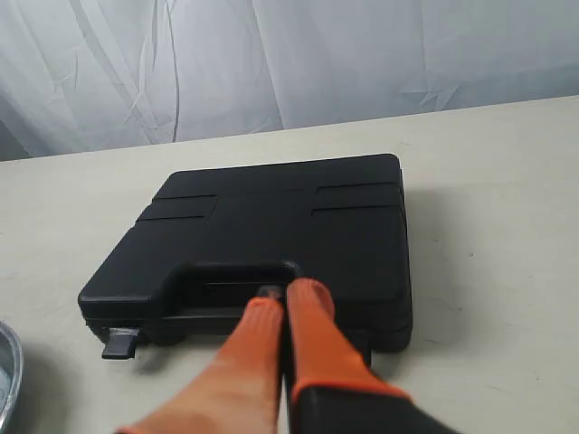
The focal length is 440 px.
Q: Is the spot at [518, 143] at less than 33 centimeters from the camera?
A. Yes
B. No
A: B.
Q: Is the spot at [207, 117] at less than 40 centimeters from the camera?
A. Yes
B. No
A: B.
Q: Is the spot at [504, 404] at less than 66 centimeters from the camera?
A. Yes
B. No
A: A.
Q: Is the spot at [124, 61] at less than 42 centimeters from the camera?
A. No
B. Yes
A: A.
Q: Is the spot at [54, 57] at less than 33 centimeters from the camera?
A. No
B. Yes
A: A.
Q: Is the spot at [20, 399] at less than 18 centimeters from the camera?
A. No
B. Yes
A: A.
